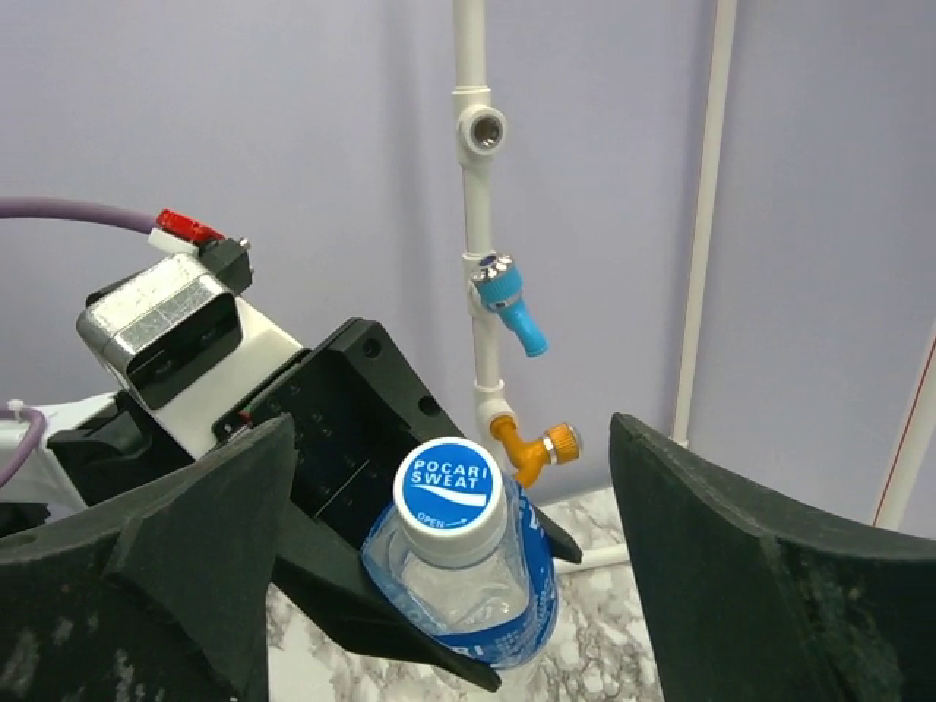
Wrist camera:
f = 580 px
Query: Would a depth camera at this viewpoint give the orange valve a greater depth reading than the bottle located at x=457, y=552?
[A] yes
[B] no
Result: [A] yes
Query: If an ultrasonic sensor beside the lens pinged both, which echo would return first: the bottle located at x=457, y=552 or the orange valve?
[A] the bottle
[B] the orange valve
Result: [A] the bottle
